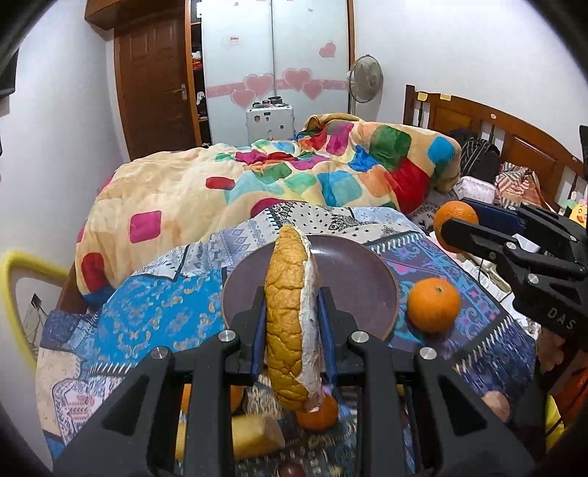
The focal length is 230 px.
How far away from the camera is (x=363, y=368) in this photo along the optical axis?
0.064 meters

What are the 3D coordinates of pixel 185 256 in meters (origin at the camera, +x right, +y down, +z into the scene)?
(-0.217, 0.040, 0.413)

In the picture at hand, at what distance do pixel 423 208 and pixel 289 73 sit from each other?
69.44 inches

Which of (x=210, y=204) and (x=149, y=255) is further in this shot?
(x=210, y=204)

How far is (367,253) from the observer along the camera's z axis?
28.1 cm

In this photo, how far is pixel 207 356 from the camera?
6.6 centimetres

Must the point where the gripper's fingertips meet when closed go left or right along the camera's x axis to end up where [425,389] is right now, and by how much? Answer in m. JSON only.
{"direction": "right", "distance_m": 0.040}

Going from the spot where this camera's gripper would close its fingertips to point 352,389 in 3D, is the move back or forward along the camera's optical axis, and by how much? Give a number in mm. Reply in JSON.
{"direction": "forward", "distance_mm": 33}

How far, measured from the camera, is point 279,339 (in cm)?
9.0

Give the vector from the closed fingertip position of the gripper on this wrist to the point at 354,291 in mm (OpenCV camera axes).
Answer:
(70, 30, 120)

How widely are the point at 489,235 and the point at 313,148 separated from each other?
3.305 feet

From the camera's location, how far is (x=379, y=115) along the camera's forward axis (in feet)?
5.631

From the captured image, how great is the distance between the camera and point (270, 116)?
151.1cm

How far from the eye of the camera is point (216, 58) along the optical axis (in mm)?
1378

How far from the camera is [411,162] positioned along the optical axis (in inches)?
23.16

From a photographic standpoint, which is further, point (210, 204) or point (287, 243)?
point (210, 204)

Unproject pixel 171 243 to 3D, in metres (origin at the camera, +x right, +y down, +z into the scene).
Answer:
(-0.265, 0.016, 0.436)

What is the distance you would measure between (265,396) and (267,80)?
6.948ft

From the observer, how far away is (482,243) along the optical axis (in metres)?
0.095

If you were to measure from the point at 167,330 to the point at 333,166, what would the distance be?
61.2 cm

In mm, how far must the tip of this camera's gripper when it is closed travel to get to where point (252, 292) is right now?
136

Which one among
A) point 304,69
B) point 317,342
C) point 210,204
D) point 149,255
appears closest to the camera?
point 317,342

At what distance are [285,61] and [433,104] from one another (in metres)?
1.287

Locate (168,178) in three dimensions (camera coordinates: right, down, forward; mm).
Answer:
(-396, -182, 616)

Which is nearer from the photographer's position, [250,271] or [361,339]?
[361,339]

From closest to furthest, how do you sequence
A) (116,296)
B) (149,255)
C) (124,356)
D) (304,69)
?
(124,356) < (116,296) < (149,255) < (304,69)

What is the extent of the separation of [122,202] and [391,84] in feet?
6.446
